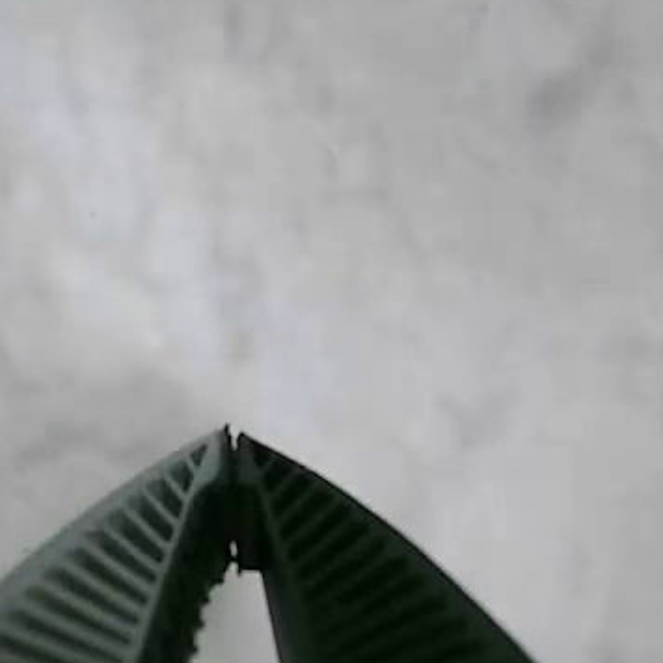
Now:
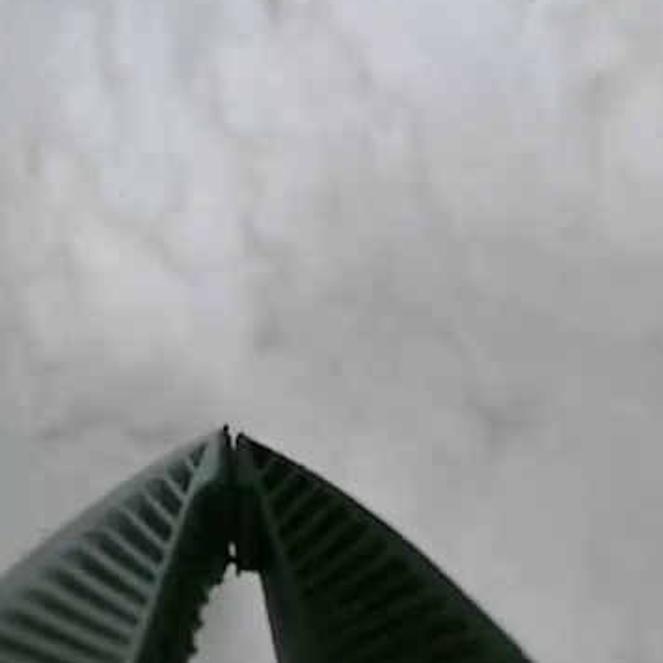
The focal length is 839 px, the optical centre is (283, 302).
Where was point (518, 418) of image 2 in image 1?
[486, 423]
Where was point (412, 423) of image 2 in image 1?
[383, 431]
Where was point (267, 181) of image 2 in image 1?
[234, 195]
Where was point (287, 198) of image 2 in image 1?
[255, 211]
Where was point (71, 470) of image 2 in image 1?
[49, 485]
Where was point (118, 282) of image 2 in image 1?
[91, 298]
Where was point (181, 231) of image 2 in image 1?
[152, 247]
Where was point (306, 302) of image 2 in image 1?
[276, 314]
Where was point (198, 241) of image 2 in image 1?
[168, 255]
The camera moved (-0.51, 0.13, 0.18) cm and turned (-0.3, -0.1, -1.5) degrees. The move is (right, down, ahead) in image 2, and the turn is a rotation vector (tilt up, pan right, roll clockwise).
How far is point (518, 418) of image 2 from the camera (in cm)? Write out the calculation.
In image 1: (486, 423)
Lens distortion: small
Corrected for the turn = (486, 423) rotated by (0.3, 0.1, 1.5) degrees = (484, 424)
Shift in x = 484 − 518 = -34 px
Pixels from centre = 484 − 283 = 201 px
Depth = (focal length × move right − pixels from centre × move ahead) / shift = (839 × (-0.51) − 201 × 0.18) / (-34) = (-427.89 − 36.18) / (-34) = -464.07 / (-34) = 13.6 cm
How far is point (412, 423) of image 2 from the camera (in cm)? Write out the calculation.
In image 1: (383, 431)
Lens distortion: small
Corrected for the turn = (383, 431) rotated by (0.3, 0.1, 1.5) degrees = (381, 429)
Shift in x = 381 − 412 = -31 px
Pixels from centre = 381 − 283 = 98 px
Depth = (focal length × move right − pixels from centre × move ahead) / shift = (839 × (-0.51) − 98 × 0.18) / (-31) = (-427.89 − 17.64) / (-31) = -445.53 / (-31) = 14.4 cm
